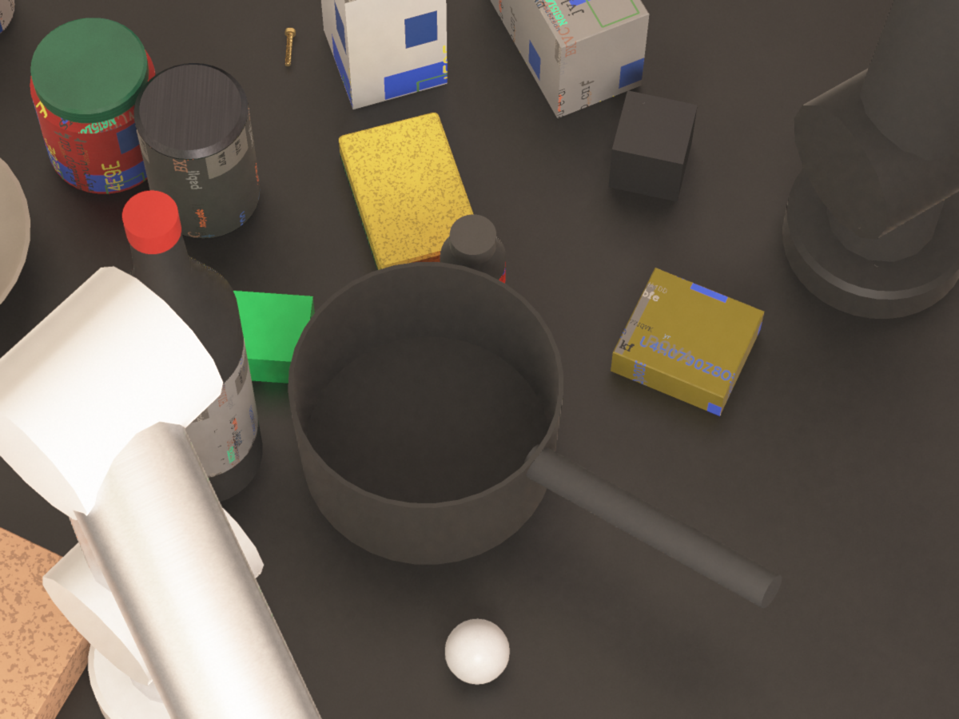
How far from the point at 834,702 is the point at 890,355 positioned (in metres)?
0.25

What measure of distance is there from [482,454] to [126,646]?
0.34 meters

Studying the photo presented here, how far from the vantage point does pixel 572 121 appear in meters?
1.69

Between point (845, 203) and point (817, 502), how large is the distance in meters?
0.19

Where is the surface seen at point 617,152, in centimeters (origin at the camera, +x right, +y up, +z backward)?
(9.3, 13.9, -162.6)

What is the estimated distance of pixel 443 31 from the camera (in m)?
1.65

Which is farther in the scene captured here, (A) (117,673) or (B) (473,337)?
(B) (473,337)

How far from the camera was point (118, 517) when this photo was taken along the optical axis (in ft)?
3.71

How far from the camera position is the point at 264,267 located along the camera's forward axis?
163.7 cm

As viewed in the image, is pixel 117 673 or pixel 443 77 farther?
pixel 443 77

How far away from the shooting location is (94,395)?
1119 mm

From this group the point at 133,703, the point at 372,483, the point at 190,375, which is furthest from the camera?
the point at 372,483

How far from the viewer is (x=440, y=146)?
5.422 ft

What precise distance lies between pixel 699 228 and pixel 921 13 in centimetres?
32.8

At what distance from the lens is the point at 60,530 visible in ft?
5.08

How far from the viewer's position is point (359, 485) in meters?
1.56

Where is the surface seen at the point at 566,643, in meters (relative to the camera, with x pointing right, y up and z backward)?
(0.054, -0.178, -1.514)
